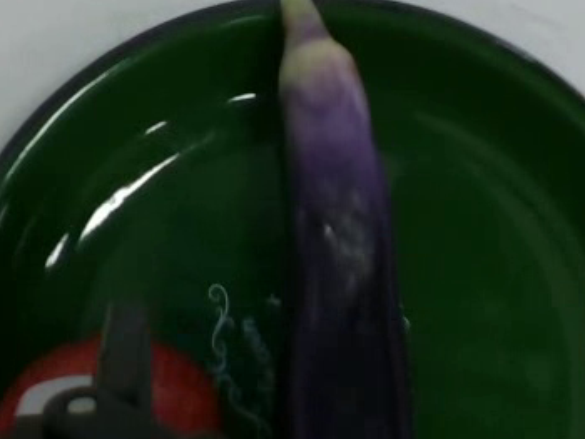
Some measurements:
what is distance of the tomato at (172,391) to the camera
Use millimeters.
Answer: It's 261 mm away.
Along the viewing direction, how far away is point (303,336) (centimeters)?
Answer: Its depth is about 27.0 cm.
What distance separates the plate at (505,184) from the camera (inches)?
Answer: The plate at (505,184) sits about 12.1 in away.
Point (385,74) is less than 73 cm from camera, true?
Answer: Yes
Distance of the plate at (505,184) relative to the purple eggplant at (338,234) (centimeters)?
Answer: 6.5 cm or so.
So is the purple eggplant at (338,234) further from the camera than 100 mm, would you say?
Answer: Yes
